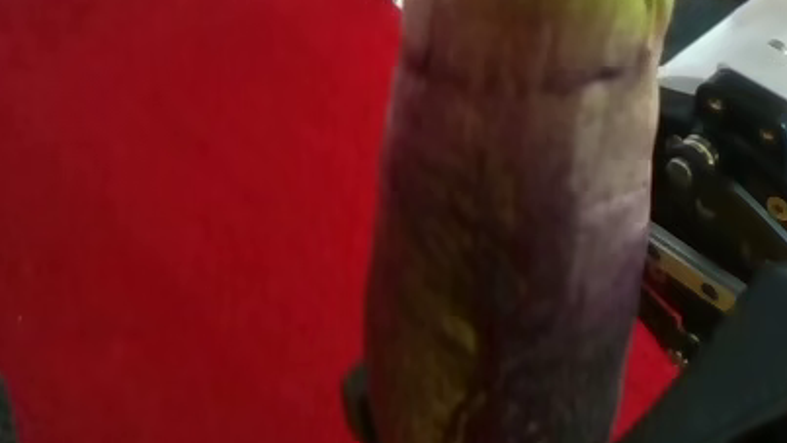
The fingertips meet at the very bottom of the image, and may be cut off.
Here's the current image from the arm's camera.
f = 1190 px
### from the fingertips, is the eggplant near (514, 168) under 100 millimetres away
yes

